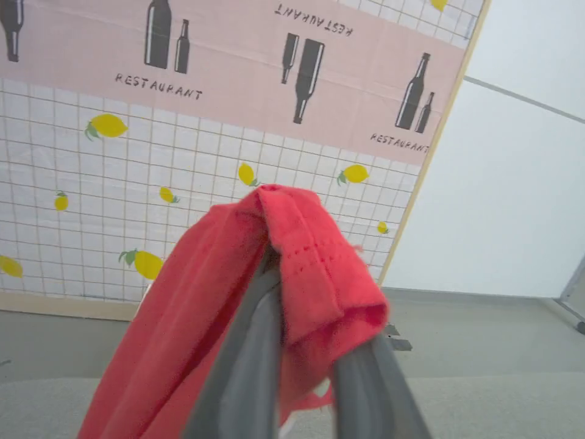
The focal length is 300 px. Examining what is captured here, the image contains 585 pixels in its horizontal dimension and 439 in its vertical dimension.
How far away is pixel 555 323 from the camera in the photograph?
126.1 centimetres

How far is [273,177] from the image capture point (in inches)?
27.99

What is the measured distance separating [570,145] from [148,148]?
4.387 feet

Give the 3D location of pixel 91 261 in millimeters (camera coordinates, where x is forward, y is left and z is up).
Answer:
(731, 493, -102)

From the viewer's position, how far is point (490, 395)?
0.445 m

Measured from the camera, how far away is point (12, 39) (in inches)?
20.30

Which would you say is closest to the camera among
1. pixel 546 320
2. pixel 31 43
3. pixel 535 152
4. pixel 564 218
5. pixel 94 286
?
pixel 31 43

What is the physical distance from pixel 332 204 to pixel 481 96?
0.584 m

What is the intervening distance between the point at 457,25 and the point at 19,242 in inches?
43.87

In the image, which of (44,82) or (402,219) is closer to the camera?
(44,82)

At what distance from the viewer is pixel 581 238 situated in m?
1.213

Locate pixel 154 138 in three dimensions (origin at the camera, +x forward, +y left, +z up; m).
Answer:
(0.633, 0.295, 0.174)

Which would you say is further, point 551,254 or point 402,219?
point 551,254

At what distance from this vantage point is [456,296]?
124.3cm

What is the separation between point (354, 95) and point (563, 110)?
2.594 ft

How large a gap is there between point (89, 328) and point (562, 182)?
63.31 inches

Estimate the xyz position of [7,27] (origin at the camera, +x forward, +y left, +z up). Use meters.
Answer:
(0.506, 0.517, 0.348)

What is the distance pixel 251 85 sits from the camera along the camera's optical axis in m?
0.620

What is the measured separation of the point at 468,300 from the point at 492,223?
374 millimetres

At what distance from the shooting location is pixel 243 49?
23.15 inches

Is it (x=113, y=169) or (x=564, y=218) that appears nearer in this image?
(x=113, y=169)

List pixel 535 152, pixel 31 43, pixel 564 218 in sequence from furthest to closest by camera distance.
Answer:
pixel 564 218, pixel 535 152, pixel 31 43

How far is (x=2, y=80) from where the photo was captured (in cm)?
54.0
